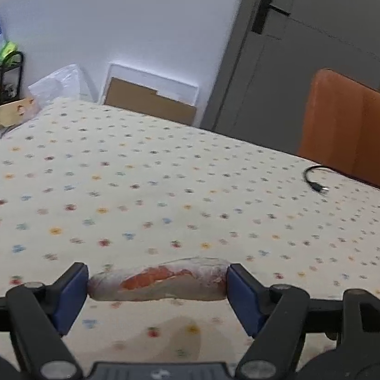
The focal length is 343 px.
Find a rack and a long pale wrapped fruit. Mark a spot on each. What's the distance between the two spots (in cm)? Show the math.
Rack: at (19, 60), depth ≈ 156.9 cm
Long pale wrapped fruit: at (163, 279), depth ≈ 13.5 cm
Difference in the image plane ≈ 100.9 cm
Depth difference = 156.9 - 13.5 = 143.4 cm
Straight-line distance = √(difference in the image plane² + depth difference²) = √(100.9² + 143.4²) = 175.3 cm
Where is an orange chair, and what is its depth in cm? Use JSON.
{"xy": [365, 131], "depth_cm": 66.5}
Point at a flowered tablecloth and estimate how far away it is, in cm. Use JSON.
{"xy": [117, 195], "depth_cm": 30.0}
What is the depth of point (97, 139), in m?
0.386
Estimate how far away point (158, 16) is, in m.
1.463
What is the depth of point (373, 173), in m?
0.686
